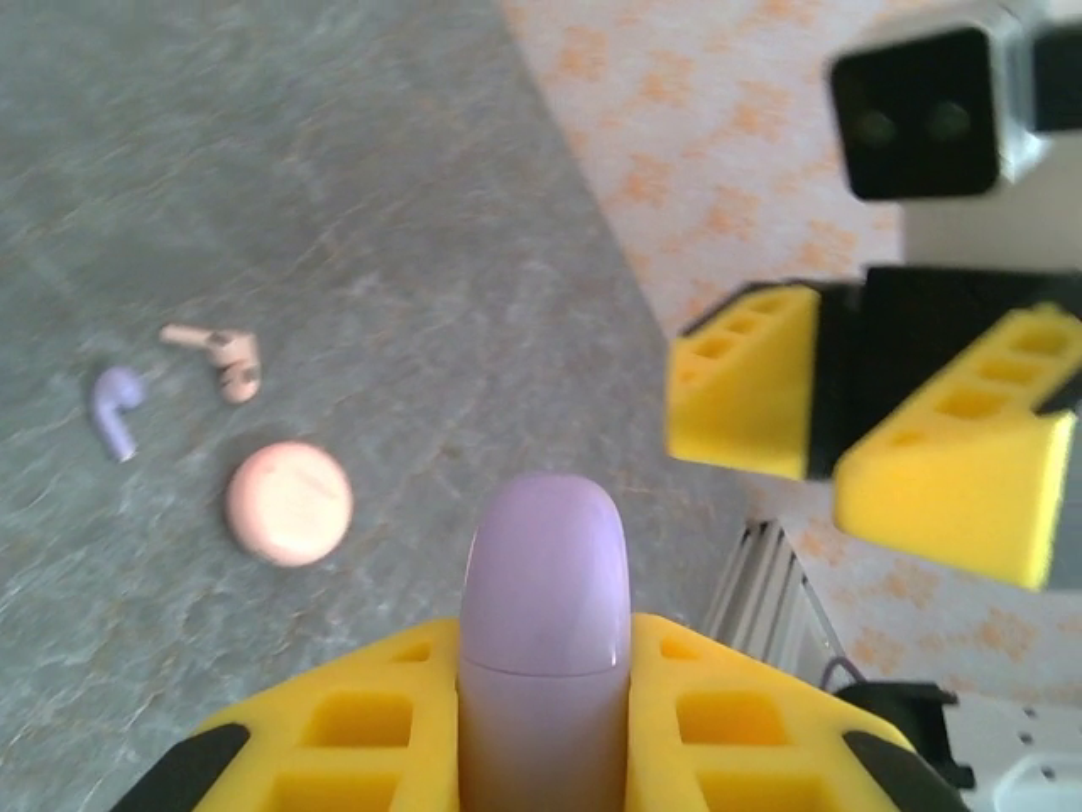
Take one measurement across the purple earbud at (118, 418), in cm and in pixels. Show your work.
Actual size ≈ 3.3 cm
Opposite edges: (118, 367), (118, 460)
Apparent size = 460 - 367 = 93 px
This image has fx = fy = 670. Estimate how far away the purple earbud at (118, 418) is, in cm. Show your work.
Distance = focal length · actual size / apparent size = 670 · 3.3 / 93 = 23.8 cm
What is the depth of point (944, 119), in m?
0.16
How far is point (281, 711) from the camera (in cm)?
6.6
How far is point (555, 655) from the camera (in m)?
0.07
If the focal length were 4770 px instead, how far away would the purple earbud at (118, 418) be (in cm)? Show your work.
Distance = focal length · actual size / apparent size = 4770 · 3.3 / 93 = 169.3 cm
